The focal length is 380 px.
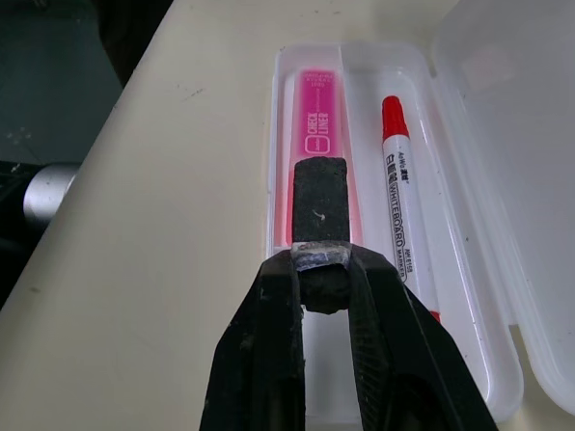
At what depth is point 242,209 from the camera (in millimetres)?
177

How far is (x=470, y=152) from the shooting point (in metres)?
0.176

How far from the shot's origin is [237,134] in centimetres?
20.3

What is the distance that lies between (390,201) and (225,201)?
0.247ft

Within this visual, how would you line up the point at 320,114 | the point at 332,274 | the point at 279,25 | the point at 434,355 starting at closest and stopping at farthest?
1. the point at 434,355
2. the point at 332,274
3. the point at 320,114
4. the point at 279,25

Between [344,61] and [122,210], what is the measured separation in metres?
0.149

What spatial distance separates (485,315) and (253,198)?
10.8cm

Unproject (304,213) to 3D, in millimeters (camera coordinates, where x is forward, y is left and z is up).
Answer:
(102, -5, 1)

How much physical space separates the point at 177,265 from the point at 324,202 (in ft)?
0.279

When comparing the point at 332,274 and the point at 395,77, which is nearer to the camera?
the point at 332,274

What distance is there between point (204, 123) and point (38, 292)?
0.113 meters

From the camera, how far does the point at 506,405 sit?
0.424ft

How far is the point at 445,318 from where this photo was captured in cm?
14.4

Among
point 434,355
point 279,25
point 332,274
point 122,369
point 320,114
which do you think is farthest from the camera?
point 279,25

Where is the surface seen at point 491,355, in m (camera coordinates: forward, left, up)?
(0.137, -0.073, -0.050)

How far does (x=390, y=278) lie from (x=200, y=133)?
153mm

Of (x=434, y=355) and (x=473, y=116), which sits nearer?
(x=434, y=355)

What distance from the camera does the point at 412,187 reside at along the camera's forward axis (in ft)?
0.545

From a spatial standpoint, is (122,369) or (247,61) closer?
(122,369)

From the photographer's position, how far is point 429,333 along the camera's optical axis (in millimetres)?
67

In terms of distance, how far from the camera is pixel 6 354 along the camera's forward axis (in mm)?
142

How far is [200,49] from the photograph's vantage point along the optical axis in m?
0.242

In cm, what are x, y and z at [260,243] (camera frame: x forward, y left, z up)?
(16.7, 1.2, -1.2)
